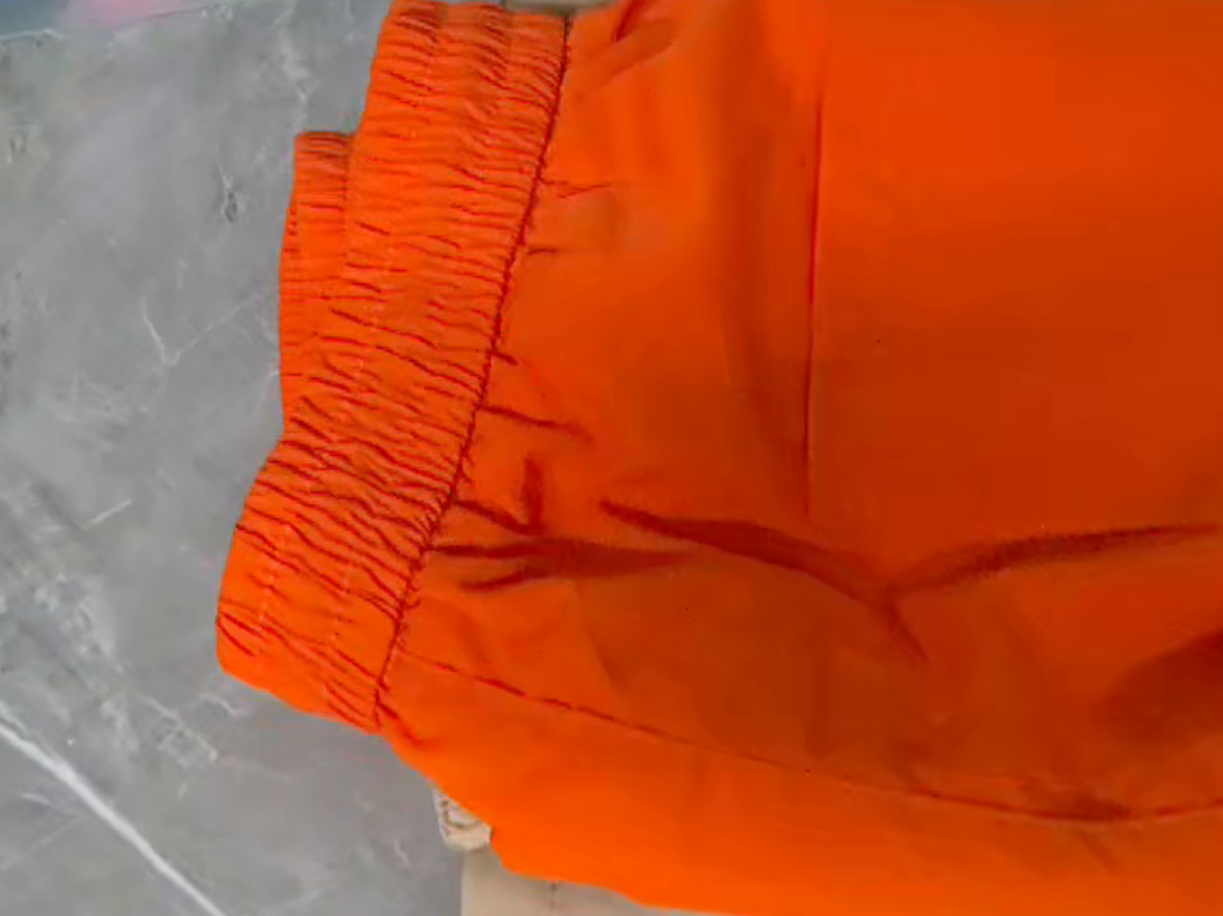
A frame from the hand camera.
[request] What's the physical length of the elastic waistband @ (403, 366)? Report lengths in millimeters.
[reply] Taking its longest dimension, the elastic waistband @ (403, 366) measures about 168 millimeters.
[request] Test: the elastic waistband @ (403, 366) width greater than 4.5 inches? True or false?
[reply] False
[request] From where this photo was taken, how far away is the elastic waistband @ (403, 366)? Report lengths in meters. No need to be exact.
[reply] The distance from the camera to the elastic waistband @ (403, 366) is 0.27 meters.
